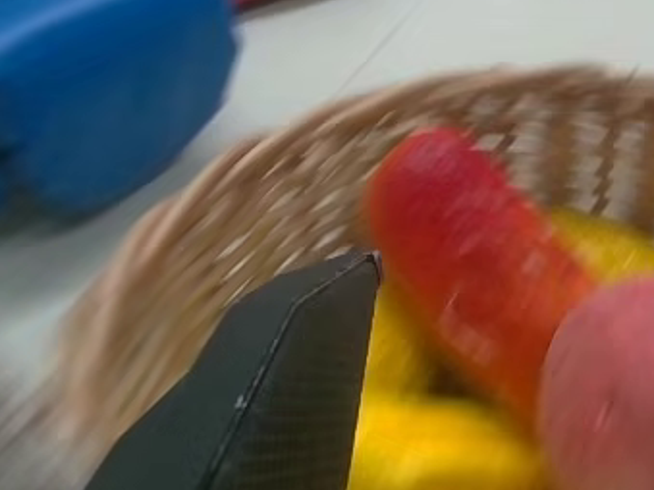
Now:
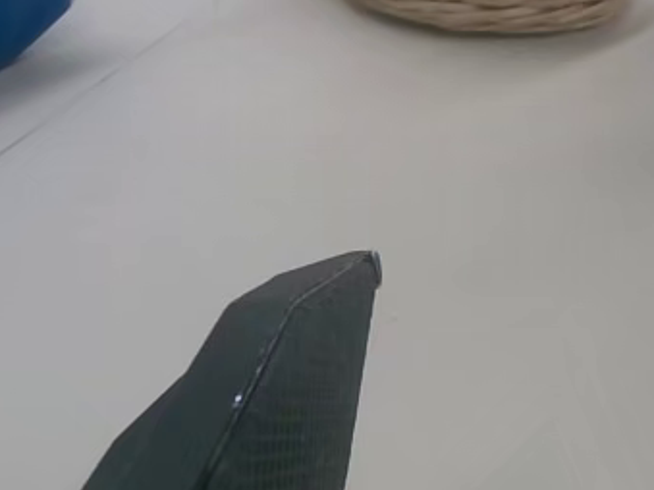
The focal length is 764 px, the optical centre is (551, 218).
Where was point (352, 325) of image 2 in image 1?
on the gripper
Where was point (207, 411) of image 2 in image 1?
on the gripper
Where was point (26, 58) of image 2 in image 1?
[184, 157]
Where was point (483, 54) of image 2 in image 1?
hidden
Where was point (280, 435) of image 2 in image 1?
on the gripper
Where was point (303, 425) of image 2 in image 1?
on the gripper
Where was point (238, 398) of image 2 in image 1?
on the gripper
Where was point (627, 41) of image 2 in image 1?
out of view
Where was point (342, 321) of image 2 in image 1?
on the gripper
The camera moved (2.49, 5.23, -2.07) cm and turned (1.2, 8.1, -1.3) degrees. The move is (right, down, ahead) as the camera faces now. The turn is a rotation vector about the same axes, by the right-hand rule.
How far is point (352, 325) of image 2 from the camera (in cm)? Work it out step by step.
Match in image 1: it moves with the camera, so can't triangulate
Estimated depth ≈ 9.1 cm
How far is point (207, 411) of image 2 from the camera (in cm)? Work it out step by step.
Match in image 1: it moves with the camera, so can't triangulate
Estimated depth ≈ 6.2 cm
